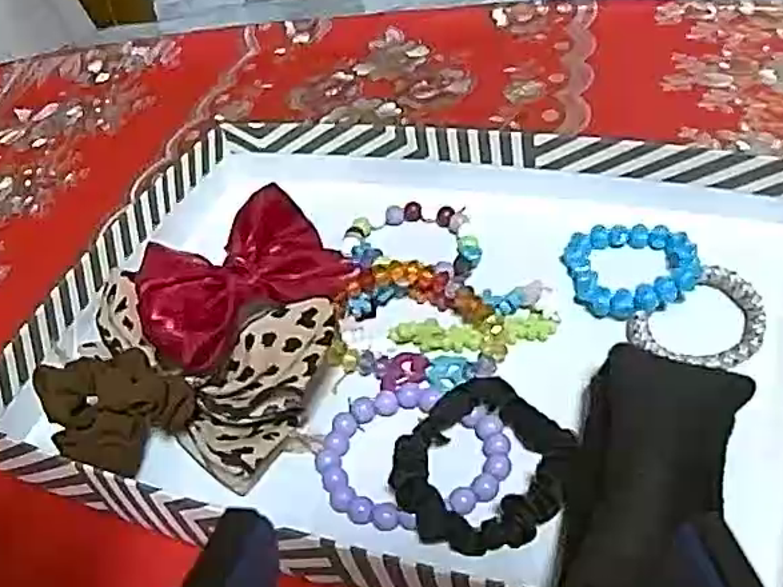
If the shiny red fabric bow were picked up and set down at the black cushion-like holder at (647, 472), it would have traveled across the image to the right.
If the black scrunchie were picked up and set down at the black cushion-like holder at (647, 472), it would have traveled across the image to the right.
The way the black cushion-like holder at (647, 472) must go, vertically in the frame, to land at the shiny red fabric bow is up.
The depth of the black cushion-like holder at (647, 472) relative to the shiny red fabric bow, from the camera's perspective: closer.
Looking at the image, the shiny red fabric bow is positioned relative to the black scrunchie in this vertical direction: up.
